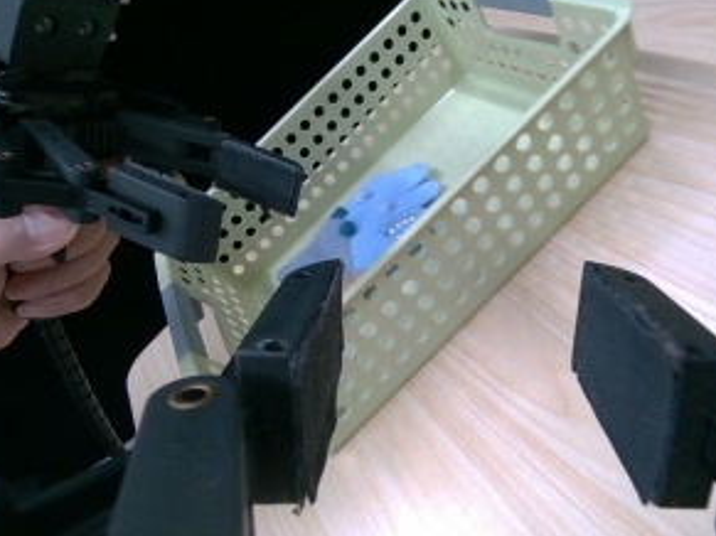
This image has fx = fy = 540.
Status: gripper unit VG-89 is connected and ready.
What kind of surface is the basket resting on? It is resting on a light surface with a wood-grain pattern.
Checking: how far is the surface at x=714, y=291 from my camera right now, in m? around 0.229m
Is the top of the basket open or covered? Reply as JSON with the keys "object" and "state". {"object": "basket", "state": "open"}
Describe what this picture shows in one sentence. A pale green plastic basket with round holes holds a soft blue item, with black gripper jaws in front and a hand holding another black gripper on the left.
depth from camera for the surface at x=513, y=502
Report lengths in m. around 0.233m
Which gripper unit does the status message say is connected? The connected gripper unit is VG-89.
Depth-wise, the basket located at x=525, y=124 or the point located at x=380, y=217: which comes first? the basket
